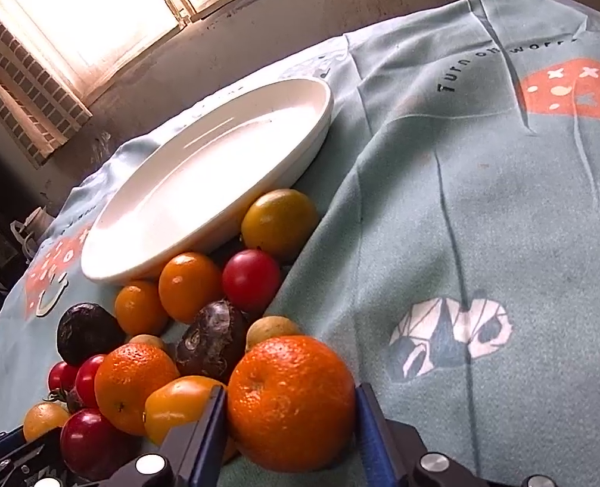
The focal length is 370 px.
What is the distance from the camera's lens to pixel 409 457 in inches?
2.90

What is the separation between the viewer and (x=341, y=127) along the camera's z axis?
0.26 meters

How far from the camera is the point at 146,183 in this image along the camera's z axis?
0.38 meters

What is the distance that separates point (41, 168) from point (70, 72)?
46.0cm

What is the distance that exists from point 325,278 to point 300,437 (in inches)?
3.51

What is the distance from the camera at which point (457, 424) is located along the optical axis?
0.299ft

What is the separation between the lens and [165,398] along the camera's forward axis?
0.13 meters

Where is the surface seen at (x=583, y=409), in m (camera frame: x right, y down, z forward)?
(0.078, 0.041, 0.069)

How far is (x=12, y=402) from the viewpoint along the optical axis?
259mm

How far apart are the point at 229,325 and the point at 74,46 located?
142.8 cm

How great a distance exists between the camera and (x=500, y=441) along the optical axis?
7.9 centimetres

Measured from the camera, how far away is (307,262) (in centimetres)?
17.9

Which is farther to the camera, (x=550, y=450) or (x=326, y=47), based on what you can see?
(x=326, y=47)

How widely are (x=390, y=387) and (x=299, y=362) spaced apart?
3.7cm

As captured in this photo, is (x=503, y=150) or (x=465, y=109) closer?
(x=503, y=150)

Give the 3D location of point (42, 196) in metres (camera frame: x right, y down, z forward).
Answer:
(-1.193, -0.273, 1.403)

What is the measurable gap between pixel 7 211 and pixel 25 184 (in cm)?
17.6

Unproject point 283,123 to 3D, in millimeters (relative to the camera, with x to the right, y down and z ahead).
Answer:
(-15, -111, 325)

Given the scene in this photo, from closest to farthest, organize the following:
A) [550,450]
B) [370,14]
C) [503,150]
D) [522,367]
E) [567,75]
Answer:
[550,450] → [522,367] → [503,150] → [567,75] → [370,14]

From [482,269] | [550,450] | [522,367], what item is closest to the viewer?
[550,450]

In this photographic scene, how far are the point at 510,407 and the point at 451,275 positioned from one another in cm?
5.8

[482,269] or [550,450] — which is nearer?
[550,450]

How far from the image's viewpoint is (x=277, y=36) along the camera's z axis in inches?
36.05
